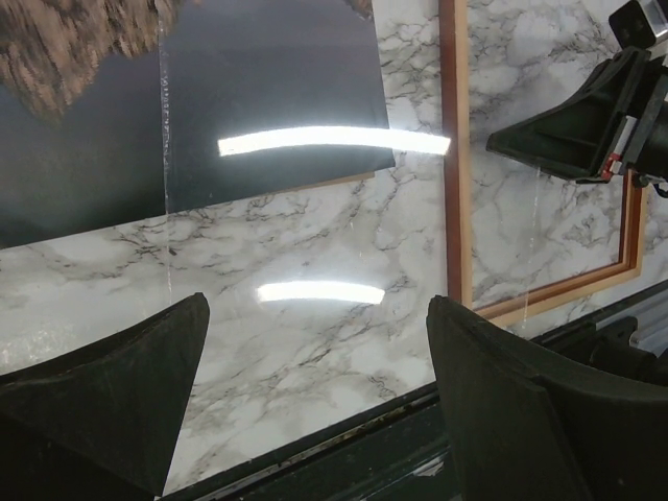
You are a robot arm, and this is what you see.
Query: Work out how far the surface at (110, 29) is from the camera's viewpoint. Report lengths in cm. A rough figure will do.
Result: 24 cm
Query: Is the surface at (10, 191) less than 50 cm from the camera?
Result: yes
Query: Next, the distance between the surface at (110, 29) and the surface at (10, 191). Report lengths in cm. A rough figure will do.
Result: 11 cm
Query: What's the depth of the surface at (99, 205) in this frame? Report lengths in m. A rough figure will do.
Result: 0.25 m
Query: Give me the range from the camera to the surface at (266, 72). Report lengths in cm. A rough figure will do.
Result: 29 cm
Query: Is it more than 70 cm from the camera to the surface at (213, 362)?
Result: no
